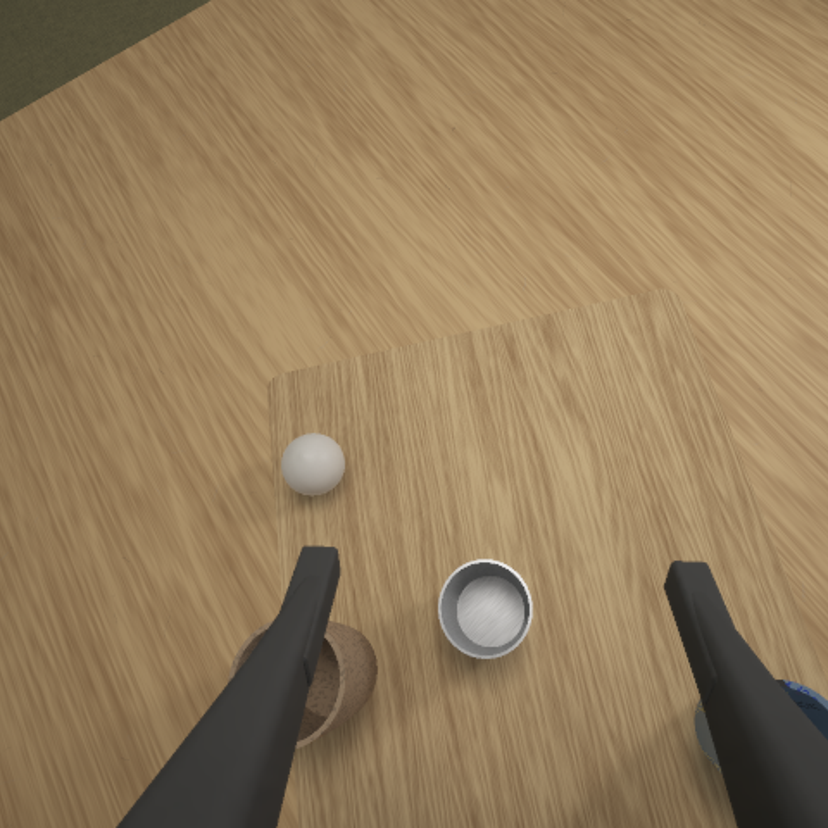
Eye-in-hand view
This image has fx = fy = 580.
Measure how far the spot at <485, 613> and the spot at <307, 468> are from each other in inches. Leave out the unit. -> 5.4
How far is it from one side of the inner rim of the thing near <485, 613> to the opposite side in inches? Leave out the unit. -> 1.8
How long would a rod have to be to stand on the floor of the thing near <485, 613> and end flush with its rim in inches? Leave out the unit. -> 1.9
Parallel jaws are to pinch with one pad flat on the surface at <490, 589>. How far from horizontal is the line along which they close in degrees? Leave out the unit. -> 90
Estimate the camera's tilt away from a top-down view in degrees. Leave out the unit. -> 23
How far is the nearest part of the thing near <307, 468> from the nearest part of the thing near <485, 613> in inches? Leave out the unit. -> 3.9
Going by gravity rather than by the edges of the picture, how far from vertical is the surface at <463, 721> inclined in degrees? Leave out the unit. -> 90
